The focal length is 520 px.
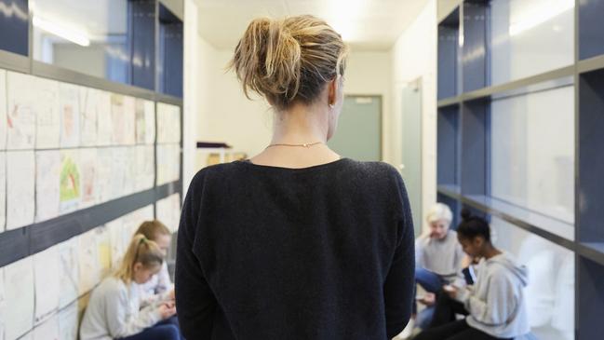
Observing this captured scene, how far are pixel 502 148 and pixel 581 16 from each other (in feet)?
4.41

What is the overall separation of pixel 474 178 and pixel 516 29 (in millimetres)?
903

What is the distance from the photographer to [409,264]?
0.85m

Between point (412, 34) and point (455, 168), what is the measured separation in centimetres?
155

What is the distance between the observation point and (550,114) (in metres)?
2.24

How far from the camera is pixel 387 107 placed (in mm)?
6406

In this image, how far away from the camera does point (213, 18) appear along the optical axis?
14.9 feet

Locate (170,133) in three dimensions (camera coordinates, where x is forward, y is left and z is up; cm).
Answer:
(351, 88, 24)

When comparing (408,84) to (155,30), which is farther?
(408,84)

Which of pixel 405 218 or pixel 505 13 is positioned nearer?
pixel 405 218

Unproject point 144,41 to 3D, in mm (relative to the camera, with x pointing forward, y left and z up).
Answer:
(3248, 975, 796)

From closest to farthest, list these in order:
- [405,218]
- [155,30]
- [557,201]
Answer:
[405,218]
[557,201]
[155,30]

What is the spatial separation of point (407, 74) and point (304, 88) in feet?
14.0

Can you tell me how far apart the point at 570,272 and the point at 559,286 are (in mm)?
137

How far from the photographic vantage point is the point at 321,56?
0.82 m

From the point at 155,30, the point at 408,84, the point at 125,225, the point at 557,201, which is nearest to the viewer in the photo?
the point at 557,201

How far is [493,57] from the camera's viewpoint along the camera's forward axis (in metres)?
3.00

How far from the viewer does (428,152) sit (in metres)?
3.86

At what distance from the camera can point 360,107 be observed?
21.2ft

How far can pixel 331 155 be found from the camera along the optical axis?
32.7 inches

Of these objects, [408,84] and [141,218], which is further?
[408,84]

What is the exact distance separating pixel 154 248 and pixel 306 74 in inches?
72.3

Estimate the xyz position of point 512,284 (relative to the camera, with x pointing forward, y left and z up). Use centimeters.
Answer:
(218, -87, -48)
